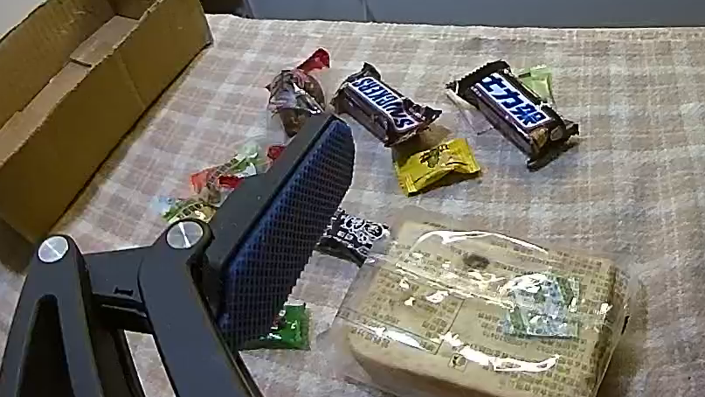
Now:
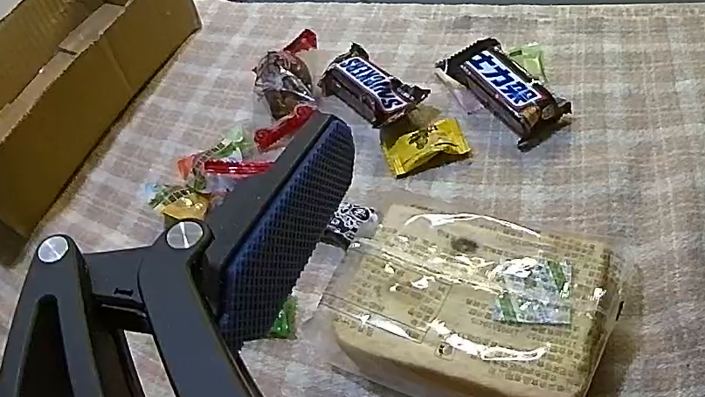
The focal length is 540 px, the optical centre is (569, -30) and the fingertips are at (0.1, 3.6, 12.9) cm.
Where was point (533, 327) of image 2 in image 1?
[542, 340]
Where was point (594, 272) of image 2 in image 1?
[601, 288]
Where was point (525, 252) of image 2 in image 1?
[534, 268]
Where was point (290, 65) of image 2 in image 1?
[303, 83]
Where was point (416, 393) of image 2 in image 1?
out of view
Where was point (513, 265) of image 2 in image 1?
[523, 280]
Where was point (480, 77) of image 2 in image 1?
[490, 98]
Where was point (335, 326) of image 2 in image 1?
[349, 338]
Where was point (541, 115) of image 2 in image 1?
[549, 136]
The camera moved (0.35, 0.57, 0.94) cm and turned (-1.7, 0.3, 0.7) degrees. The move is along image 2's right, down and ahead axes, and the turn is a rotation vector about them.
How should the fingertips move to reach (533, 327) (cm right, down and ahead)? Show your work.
Same point in image 1: (542, 340)
Lens distortion: too large to triangulate
Depth by eye: about 16.9 cm
Right of the camera: about -1.3 cm
Down from the camera: about 13.4 cm
Offset = (right, down, depth) - fingertips = (-1.3, 13.4, 16.9) - (0.1, 3.6, 12.9) = (-1.4, 9.8, 4.0) cm
Between the fingers? no
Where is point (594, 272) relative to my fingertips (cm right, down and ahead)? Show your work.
Same point in image 1: (601, 288)
Lens distortion: too large to triangulate
Depth by eye: about 19.3 cm
Right of the camera: about 1.0 cm
Down from the camera: about 12.2 cm
Offset = (right, down, depth) - fingertips = (1.0, 12.2, 19.3) - (0.1, 3.6, 12.9) = (0.9, 8.6, 6.4) cm
Between the fingers? no
